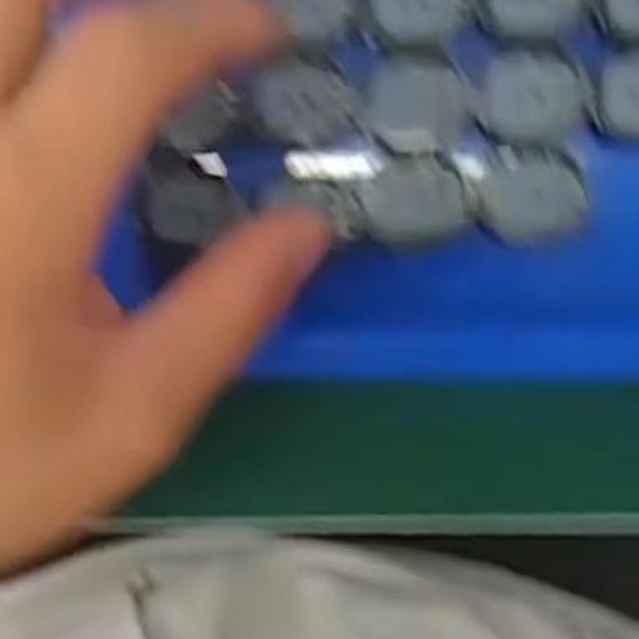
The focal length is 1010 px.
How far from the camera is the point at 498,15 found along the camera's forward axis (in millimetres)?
257

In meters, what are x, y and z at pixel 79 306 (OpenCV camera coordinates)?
(-0.042, -0.002, 0.177)

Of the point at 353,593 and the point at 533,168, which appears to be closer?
the point at 533,168

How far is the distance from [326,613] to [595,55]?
0.764 ft

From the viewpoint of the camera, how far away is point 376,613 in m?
0.39

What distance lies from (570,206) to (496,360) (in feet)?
0.16

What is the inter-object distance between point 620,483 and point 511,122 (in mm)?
112

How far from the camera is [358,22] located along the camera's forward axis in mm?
257

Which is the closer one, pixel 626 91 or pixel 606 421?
pixel 626 91

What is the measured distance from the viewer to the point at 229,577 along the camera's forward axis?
15.59 inches

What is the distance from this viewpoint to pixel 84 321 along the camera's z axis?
17.9cm

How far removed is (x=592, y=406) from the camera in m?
0.30

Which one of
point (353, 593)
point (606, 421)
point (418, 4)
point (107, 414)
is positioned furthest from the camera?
point (353, 593)

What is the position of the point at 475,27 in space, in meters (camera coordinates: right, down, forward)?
(0.040, -0.076, 0.258)

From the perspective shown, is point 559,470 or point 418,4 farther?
point 559,470

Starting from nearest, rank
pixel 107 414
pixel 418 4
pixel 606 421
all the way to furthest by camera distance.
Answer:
pixel 107 414 → pixel 418 4 → pixel 606 421

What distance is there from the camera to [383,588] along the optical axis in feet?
1.31

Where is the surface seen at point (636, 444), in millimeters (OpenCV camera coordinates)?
(92, 36, 297)

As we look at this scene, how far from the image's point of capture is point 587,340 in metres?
0.27

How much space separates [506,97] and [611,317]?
0.215ft

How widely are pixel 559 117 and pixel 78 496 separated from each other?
152 millimetres

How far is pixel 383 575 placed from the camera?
1.321ft
